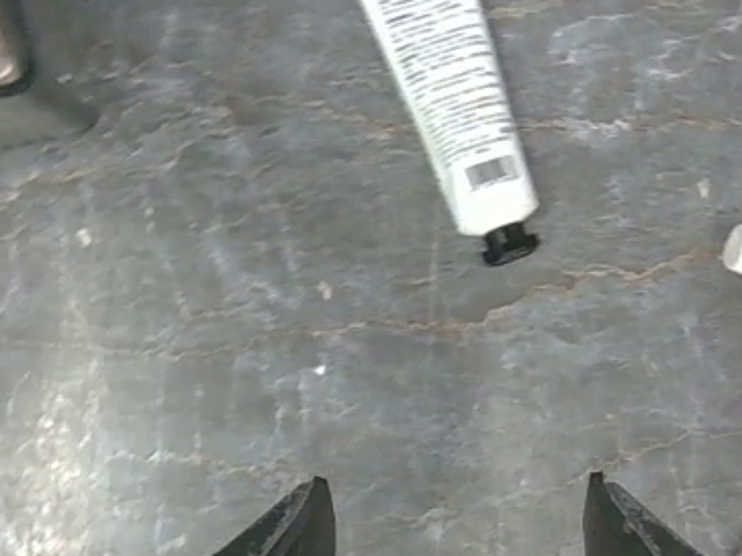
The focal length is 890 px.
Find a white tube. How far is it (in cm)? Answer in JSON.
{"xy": [409, 19], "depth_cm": 25.6}
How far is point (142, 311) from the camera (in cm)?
26.5
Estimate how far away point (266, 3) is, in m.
0.263
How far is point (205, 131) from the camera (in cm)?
26.3
